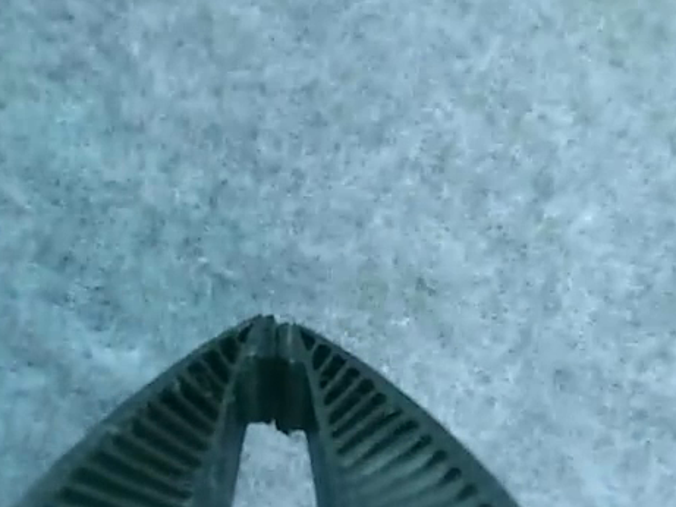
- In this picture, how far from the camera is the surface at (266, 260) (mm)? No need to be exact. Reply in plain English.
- About 140 millimeters.
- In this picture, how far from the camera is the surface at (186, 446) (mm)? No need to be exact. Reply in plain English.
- About 95 millimeters.
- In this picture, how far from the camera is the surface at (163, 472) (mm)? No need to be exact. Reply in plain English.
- About 89 millimeters.
